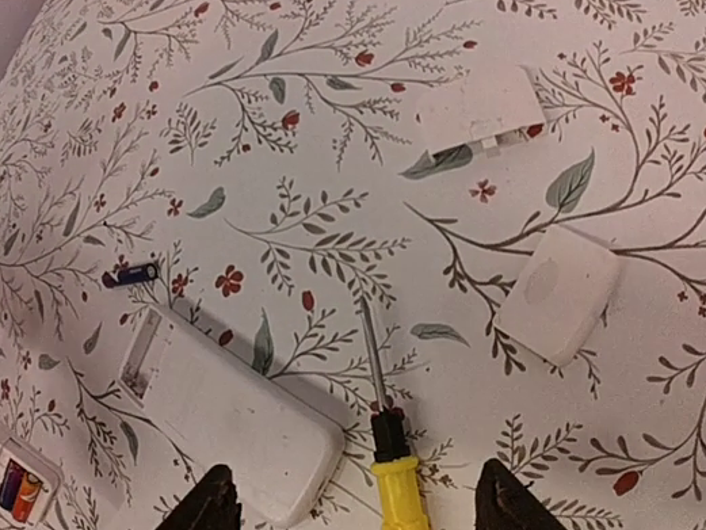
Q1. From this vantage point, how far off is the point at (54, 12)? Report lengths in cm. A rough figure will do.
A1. That's 48 centimeters.

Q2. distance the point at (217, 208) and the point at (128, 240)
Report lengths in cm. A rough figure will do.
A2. I'd say 8 centimeters.

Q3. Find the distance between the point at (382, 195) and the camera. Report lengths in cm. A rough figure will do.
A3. 21 centimeters.

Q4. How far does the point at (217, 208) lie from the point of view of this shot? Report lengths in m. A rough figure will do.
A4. It's 0.25 meters away.

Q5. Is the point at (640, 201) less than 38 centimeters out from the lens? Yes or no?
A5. yes

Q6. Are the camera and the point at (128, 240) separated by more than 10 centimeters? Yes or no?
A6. yes

